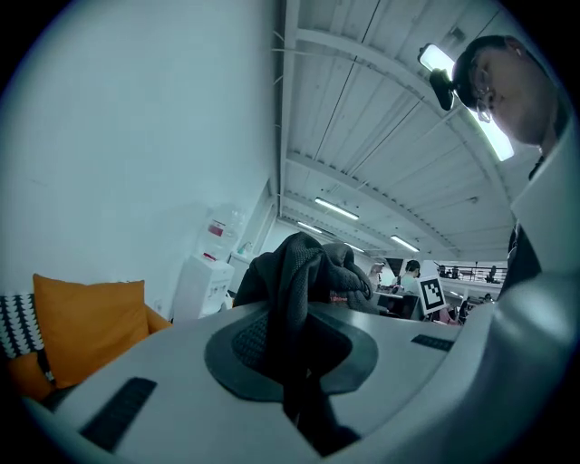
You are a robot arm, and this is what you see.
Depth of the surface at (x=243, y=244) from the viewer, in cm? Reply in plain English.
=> The surface at (x=243, y=244) lies at roughly 287.7 cm from the camera.
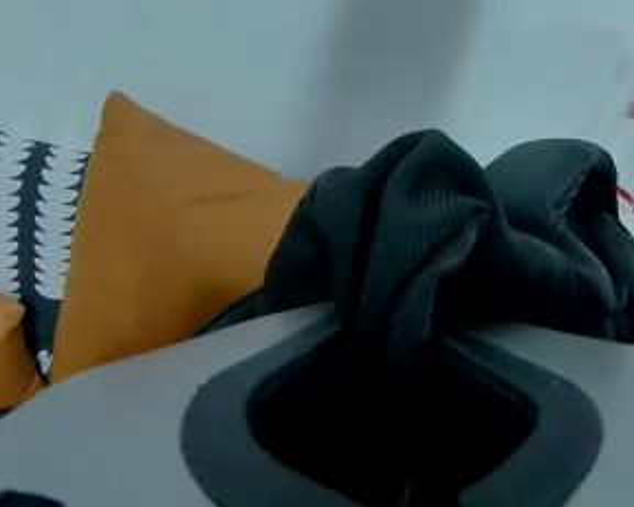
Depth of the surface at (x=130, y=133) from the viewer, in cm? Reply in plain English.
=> The surface at (x=130, y=133) lies at roughly 30.5 cm from the camera.
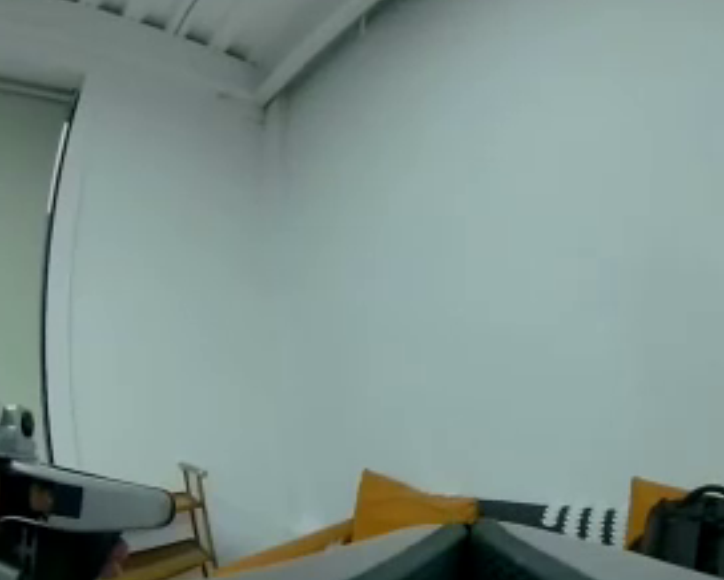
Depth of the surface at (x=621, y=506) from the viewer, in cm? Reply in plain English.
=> The surface at (x=621, y=506) lies at roughly 78.2 cm from the camera.
